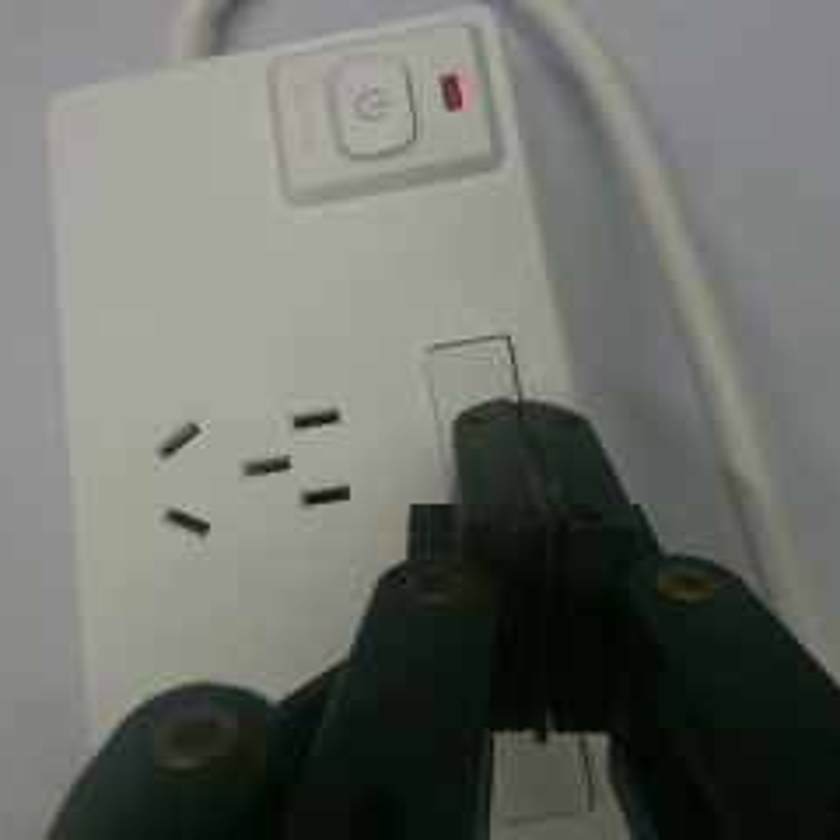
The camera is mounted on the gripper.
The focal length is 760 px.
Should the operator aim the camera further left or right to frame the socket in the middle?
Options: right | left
left
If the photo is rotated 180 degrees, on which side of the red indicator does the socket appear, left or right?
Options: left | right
right
